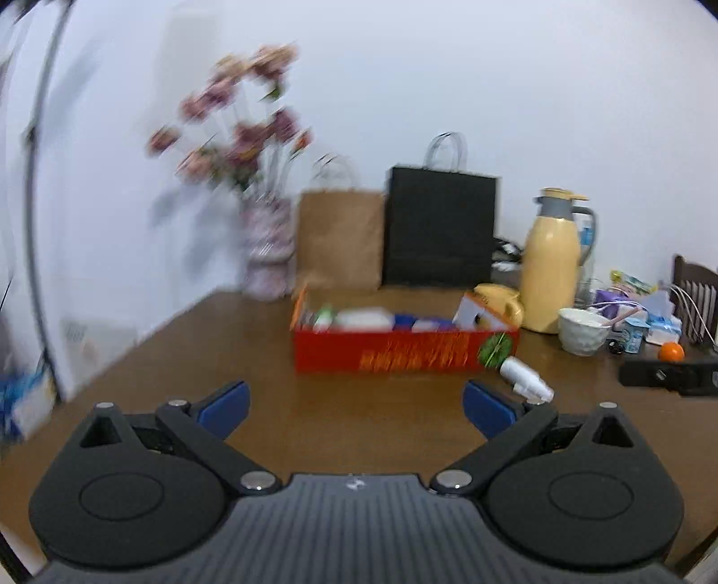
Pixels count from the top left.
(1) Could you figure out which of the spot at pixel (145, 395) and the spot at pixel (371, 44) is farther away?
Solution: The spot at pixel (371, 44).
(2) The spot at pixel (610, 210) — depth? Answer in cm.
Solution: 79.9 cm.
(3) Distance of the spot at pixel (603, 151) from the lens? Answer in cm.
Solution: 75.1 cm.
